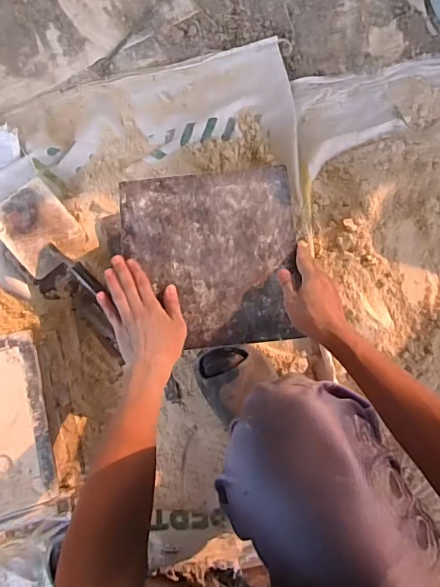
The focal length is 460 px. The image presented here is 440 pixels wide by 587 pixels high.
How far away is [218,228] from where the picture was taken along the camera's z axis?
25.70 inches

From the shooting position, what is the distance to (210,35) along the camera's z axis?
0.809 m

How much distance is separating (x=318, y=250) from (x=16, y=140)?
1.751ft

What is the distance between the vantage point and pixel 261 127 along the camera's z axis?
78.4 cm

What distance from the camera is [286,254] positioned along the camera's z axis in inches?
25.29

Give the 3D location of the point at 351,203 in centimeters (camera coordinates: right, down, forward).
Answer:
(21.7, -15.1, 75.1)

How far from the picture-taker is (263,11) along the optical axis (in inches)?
31.80

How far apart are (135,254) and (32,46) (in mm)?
503

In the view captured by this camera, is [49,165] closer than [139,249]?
No

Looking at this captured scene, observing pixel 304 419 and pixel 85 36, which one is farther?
pixel 85 36

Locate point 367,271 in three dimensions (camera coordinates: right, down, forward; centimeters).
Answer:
(23.9, -3.9, 74.6)

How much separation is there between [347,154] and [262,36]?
275mm

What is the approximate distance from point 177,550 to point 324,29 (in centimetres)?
88.3

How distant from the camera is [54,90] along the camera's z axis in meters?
0.815

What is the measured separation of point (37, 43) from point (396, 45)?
0.668 meters

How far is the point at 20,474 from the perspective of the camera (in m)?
0.614

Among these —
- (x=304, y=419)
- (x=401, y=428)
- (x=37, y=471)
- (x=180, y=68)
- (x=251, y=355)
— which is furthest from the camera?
(x=180, y=68)

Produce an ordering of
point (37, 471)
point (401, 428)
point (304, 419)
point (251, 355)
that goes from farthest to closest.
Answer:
point (251, 355) → point (37, 471) → point (401, 428) → point (304, 419)

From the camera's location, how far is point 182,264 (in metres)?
0.652

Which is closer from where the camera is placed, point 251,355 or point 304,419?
point 304,419

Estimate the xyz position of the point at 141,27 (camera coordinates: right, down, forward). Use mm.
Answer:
(-148, -502, 819)

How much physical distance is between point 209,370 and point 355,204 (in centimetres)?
35.7

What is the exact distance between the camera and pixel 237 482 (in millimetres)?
292
